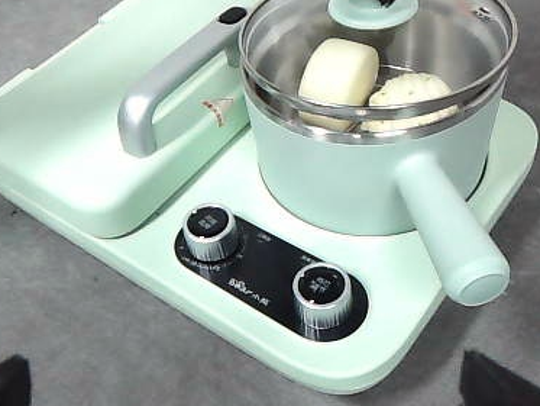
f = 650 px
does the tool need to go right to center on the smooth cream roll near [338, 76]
yes
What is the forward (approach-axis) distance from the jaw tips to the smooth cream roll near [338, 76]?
The smooth cream roll near [338, 76] is 30.4 cm ahead.
